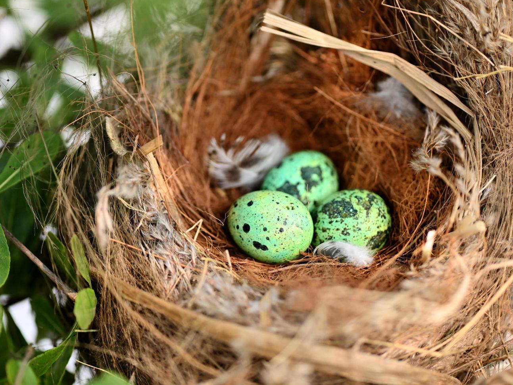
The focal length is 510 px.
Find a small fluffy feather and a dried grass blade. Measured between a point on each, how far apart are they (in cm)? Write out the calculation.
Small fluffy feather: at (244, 160), depth ≈ 15.6 cm
Dried grass blade: at (378, 63), depth ≈ 13.1 cm
Offset across the image ≈ 4.3 cm
Depth offset = 15.6 − 13.1 = 2.5 cm
Straight-line distance = √(offset across the image² + depth offset²) = √(4.3² + 2.5²) = 5.0 cm
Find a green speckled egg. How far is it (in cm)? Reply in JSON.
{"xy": [270, 226], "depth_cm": 13.1}
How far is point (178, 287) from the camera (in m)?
0.115
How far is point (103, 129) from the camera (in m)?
0.127
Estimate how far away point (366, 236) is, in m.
0.135
